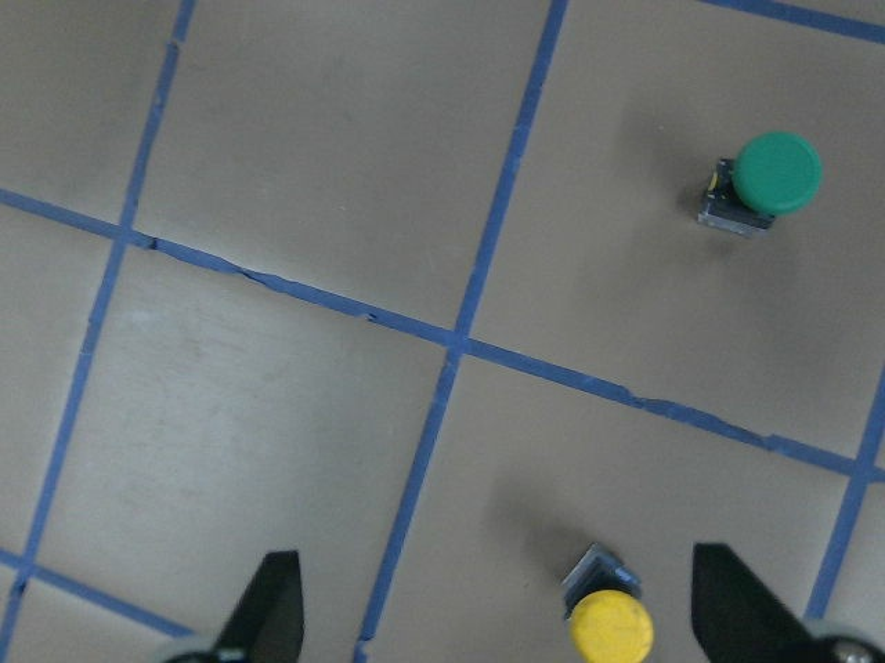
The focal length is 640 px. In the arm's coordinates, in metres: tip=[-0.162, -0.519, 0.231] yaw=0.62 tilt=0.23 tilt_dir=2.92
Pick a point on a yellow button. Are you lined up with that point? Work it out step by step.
Yellow button: pixel (610, 625)
Going straight down, the gripper lands at: (527, 457)
Error right in the picture ~ 0.040 m
Error up in the picture ~ -0.071 m
Picture right, in the arm's axes = (cos(yaw), sin(yaw)) = (cos(0.62), sin(0.62)) = (0.814, 0.581)
Picture up, in the arm's axes = (-sin(yaw), cos(yaw)) = (-0.581, 0.814)
Move = error right * picture right + error up * picture up = 0.040 * (0.814, 0.581) + (-0.071) * (-0.581, 0.814) = (0.074, -0.035) m
Target = tip + move = (-0.162, -0.519) + (0.074, -0.035) = (-0.088, -0.554) m
Length of the move = sqrt(0.074**2 + (-0.035)**2) = 0.082 m
Lined up (within 0.02 m)? 0.082 >= 0.02, so no
